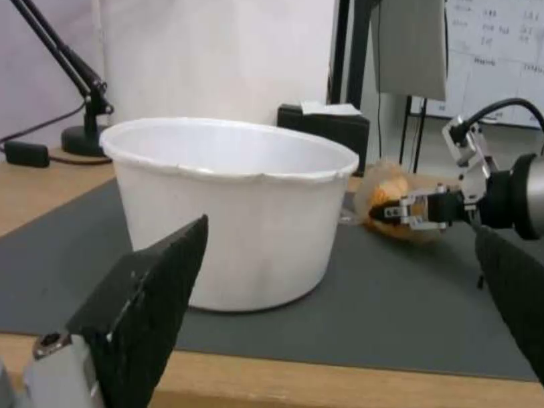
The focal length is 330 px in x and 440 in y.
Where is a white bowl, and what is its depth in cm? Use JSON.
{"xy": [229, 205], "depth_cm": 22.3}
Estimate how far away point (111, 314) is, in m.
0.073
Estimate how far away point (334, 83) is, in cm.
142.3
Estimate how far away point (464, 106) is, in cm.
275.1
